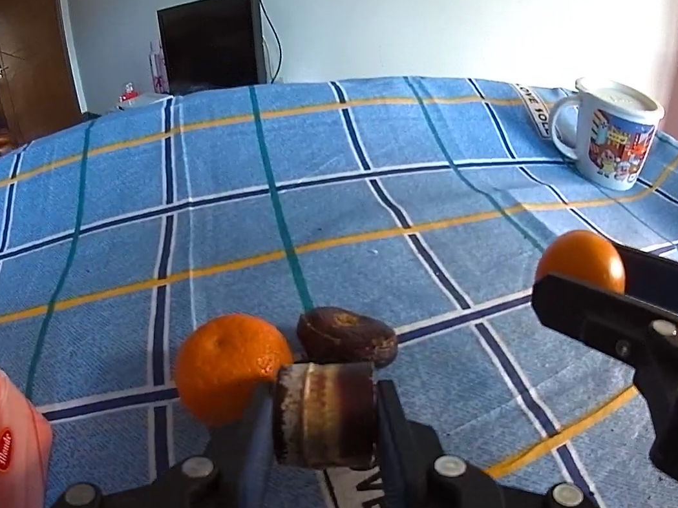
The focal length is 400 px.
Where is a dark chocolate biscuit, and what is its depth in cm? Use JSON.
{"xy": [345, 336], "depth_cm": 15.1}
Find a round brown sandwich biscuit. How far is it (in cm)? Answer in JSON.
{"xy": [325, 415], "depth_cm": 10.5}
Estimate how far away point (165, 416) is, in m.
0.15
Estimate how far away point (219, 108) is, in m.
0.31
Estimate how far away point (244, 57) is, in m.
1.33
